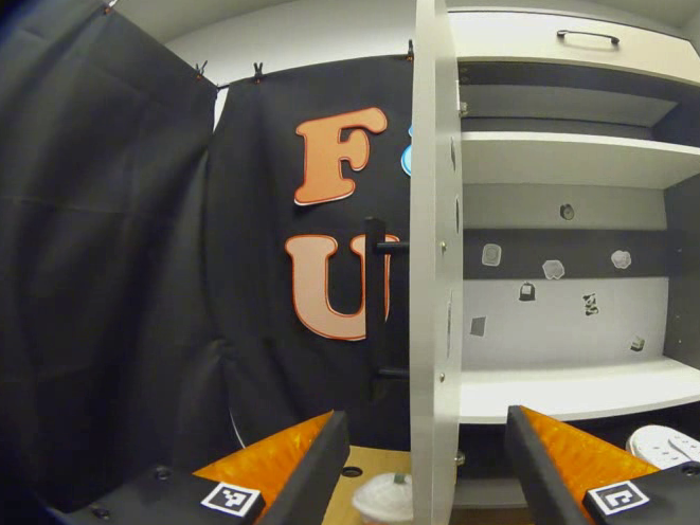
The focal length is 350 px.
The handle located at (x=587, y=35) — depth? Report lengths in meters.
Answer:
Roughly 0.373 meters from the viewpoint.
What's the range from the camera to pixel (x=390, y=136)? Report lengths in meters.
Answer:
The camera is 0.886 meters from pixel (x=390, y=136).
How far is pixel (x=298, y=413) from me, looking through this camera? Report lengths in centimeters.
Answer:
The depth is 99.4 centimeters.
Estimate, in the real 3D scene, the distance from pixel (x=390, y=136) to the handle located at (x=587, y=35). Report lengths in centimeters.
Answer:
Estimated: 60.3 centimeters.
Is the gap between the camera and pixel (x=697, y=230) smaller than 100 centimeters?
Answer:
yes
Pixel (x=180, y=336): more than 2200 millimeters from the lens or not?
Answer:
no
